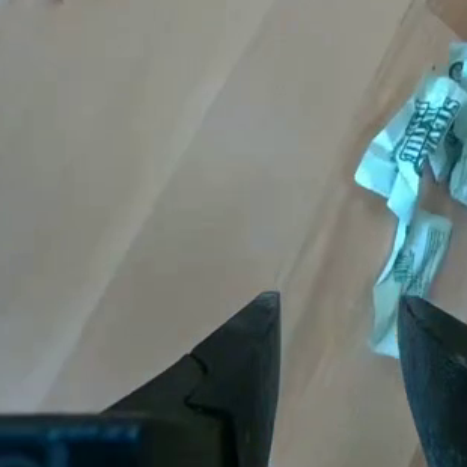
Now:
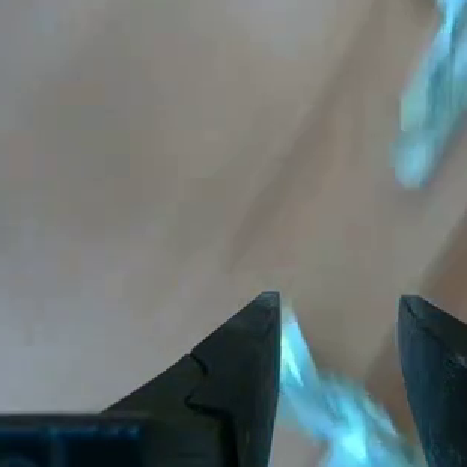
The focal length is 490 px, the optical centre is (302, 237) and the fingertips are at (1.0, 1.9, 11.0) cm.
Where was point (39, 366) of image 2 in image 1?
out of view
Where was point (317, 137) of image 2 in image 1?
[308, 330]
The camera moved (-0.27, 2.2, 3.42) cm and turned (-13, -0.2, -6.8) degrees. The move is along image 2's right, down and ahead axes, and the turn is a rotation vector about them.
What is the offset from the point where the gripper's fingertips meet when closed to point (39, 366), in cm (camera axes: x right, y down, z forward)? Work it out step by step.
In image 1: out of view, so can't triangulate
Estimated depth ≈ 13.0 cm
Right of the camera = (x − centre x) × depth ÷ focal length = (39 − 302) × 13.0 ÷ 490 = -7.0 cm
Down from the camera = (y − centre y) × depth ÷ focal length = (366 − 237) × 13.0 ÷ 490 = 3.4 cm
From the fingertips = (right, down, depth) − fingertips = (-7.0, 3.4, 13.0) − (1.0, 1.9, 11.0) = (-8.0, 1.5, 2.0) cm
Between the fingers? no
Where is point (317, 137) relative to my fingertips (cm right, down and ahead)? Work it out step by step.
In image 1: (308, 330)
Lens distortion: small
Without the rotation = (308, 330) rotated by (13, 0.2, 6.8) degrees = (305, 218)
Parallax in y = 218 − 137 = 81 px
Pixels from centre = 218 − 237 = -19 px
Depth = (focal length × move down − pixels from centre × move ahead) ÷ parallax = (490 × 2.2 − (-19) × 3.42) ÷ 81 = (1078 − (-64.98)) ÷ 81 = 1142.98 ÷ 81 = 14.1 cm
Right of the camera = (x − centre x) × depth ÷ focal length = (317 − 302) × 14.1 ÷ 490 = 0.4 cm
Down from the camera = (y − centre y) × depth ÷ focal length = (137 − 237) × 14.1 ÷ 490 = -2.9 cm
From the fingertips = (right, down, depth) − fingertips = (0.4, -2.9, 14.1) − (1.0, 1.9, 11.0) = (-0.6, -4.8, 3.1) cm
Between the fingers? no
